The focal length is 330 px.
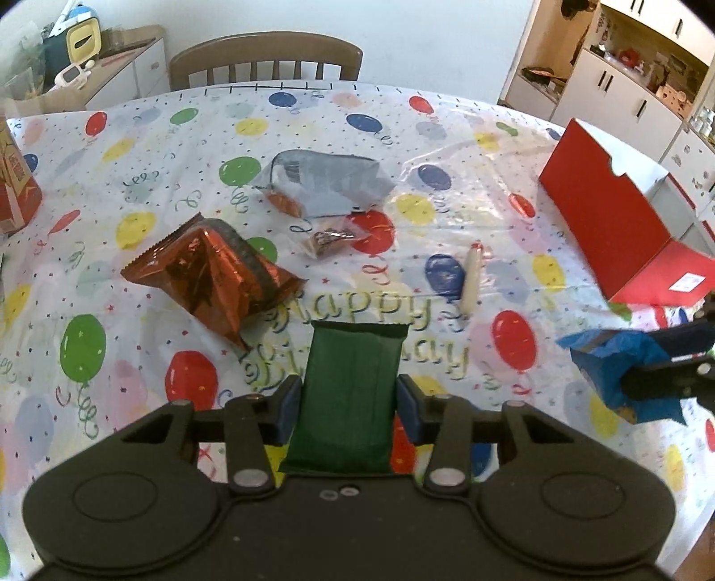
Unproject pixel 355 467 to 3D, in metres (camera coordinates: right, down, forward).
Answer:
(0.002, 0.068, 0.129)

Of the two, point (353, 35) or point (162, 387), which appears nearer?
point (162, 387)

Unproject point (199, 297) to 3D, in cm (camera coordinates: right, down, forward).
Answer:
(-8.8, -0.5, 18.0)

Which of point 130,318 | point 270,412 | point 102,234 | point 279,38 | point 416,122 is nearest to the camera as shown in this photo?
point 270,412

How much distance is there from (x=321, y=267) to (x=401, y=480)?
0.195m

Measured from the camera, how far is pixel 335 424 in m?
0.140

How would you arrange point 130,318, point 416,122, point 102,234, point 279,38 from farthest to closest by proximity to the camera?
point 279,38, point 416,122, point 102,234, point 130,318

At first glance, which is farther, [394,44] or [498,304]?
[394,44]

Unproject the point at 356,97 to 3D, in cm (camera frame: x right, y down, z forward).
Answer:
(0.7, -30.3, 42.0)

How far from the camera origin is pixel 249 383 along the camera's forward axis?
0.614 feet

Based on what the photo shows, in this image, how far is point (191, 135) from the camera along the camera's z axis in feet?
1.071

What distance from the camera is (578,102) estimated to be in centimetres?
164.6

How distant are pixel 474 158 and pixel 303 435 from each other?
37.8 cm

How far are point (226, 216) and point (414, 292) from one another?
16.5cm

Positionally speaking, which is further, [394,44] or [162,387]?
[394,44]

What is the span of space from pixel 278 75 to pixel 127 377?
77.6cm

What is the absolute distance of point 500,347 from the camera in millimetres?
226

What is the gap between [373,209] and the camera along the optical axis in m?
0.285

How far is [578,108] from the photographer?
65.67 inches

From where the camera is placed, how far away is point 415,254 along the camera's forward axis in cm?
26.3

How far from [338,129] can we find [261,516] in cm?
39.6

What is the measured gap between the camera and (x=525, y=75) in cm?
208.9

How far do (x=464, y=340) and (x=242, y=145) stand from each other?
297 millimetres
